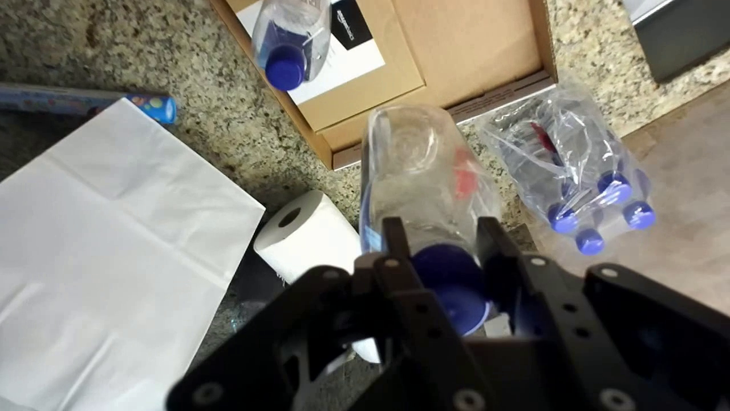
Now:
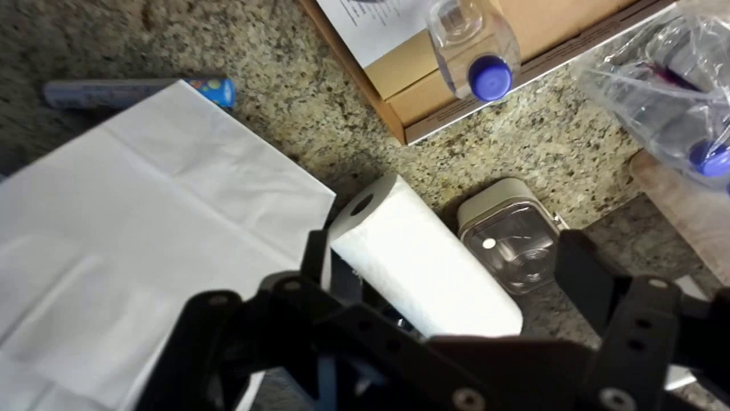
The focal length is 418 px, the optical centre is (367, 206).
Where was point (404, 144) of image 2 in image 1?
[330, 169]
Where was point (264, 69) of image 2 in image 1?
[205, 92]
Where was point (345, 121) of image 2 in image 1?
[280, 142]
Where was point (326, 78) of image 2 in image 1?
[264, 105]
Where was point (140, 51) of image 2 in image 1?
[83, 63]
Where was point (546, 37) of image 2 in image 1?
[455, 94]
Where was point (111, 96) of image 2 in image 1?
[51, 104]
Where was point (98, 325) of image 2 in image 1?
[42, 343]
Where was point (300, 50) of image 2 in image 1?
[241, 80]
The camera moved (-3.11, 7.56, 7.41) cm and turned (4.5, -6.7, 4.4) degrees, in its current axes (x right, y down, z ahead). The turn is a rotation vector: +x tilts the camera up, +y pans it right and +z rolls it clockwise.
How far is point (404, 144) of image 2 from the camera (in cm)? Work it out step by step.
In image 1: (330, 169)
Lens distortion: small
Corrected for the turn = (330, 169) rotated by (-4.5, 6.7, -4.4) degrees = (378, 203)
Shift in y = 203 - 144 = 59 px
Pixels from centre = 203 - 206 = -3 px
Depth = (focal length * move down - pixels from centre * move ahead) / shift = (418 * 7.56 - (-3) * 7.41) / 59 = (3160.08 - (-22.23)) / 59 = 3182.31 / 59 = 53.9 cm
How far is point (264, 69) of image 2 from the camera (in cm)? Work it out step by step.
In image 1: (205, 92)
Lens distortion: small
Corrected for the turn = (205, 92) rotated by (-4.5, 6.7, -4.4) degrees = (255, 140)
Shift in y = 140 - 69 = 71 px
Pixels from centre = 140 - 206 = -66 px
Depth = (focal length * move down - pixels from centre * move ahead) / shift = (418 * 7.56 - (-66) * 7.41) / 71 = (3160.08 - (-489.06)) / 71 = 3649.14 / 71 = 51.4 cm
